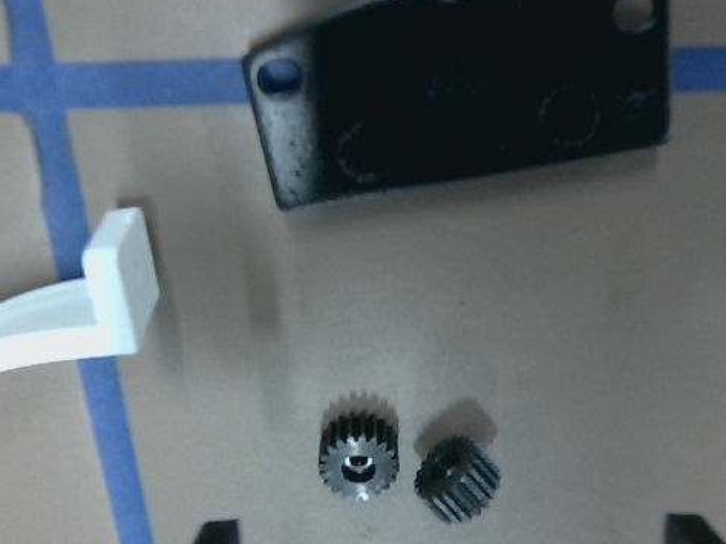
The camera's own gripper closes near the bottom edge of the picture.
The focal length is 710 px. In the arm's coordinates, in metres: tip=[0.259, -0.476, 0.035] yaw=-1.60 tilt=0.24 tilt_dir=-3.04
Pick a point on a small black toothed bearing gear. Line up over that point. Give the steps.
Small black toothed bearing gear: at (458, 477)
Spot straight below the gripper: (434, 440)
Offset right in the image ~ 0.005 m
Offset up in the image ~ -0.007 m
Image right, in the arm's axes = (cos(yaw), sin(yaw)) = (cos(-1.60), sin(-1.60)) = (-0.029, -1.000)
Image up, in the arm's axes = (-sin(yaw), cos(yaw)) = (1.000, -0.029)
Move = offset right * image right + offset up * image up = 0.005 * (-0.029, -1.000) + (-0.007) * (1.000, -0.029) = (-0.007, -0.005) m
Goal = tip + move = (0.259, -0.476) + (-0.007, -0.005) = (0.252, -0.481) m
Distance to move = sqrt((-0.007)**2 + (-0.005)**2) = 0.009 m
Already lined up (within 0.02 m)? 0.009 < 0.02, so yes
